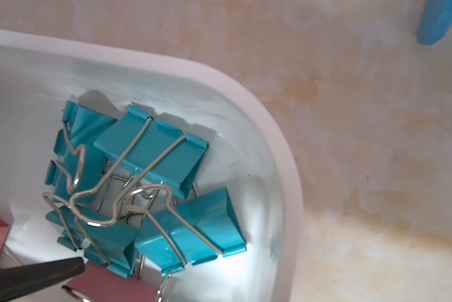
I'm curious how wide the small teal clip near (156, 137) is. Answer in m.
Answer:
Around 0.032 m
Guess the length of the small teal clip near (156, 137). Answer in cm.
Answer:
Around 5.5 cm
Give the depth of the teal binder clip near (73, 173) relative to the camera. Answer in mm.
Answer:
Around 175 mm
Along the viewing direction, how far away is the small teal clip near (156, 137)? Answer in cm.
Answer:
Around 16.5 cm
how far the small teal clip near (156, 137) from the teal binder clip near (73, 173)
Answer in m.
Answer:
Around 0.056 m
